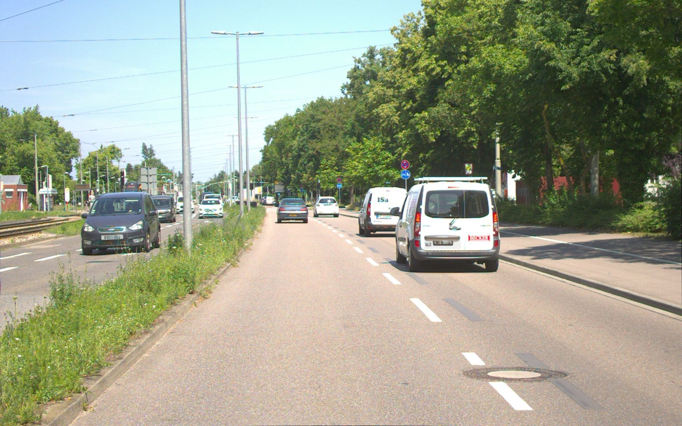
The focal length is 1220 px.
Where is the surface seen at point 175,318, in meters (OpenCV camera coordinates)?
(-1.86, 1.24, 13.83)

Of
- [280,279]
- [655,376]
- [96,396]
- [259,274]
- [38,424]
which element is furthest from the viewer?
[259,274]

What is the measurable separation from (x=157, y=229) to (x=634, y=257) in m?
13.7

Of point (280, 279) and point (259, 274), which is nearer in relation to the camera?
point (280, 279)

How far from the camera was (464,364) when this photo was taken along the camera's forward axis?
1107 centimetres

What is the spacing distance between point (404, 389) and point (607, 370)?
2099 millimetres

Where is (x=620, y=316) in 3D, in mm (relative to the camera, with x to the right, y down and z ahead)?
(3487, 1329, 15061)

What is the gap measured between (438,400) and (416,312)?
22.0 feet

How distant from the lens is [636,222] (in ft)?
122

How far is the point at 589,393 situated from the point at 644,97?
98.3ft

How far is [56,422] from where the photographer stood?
7.56 meters

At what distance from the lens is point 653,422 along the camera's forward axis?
8114 millimetres

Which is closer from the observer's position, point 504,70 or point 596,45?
point 596,45

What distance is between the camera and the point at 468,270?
24839 mm

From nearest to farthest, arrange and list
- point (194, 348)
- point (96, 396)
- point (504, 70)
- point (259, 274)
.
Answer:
1. point (96, 396)
2. point (194, 348)
3. point (259, 274)
4. point (504, 70)

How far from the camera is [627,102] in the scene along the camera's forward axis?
1501 inches

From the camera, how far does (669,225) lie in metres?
36.7

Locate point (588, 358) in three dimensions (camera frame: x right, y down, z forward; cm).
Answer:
(232, 138, 1130)

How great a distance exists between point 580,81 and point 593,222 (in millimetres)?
7882

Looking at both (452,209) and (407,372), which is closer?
(407,372)

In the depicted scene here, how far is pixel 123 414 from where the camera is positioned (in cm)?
845

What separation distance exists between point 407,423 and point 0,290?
1008 cm

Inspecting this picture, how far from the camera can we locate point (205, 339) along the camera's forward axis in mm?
12831
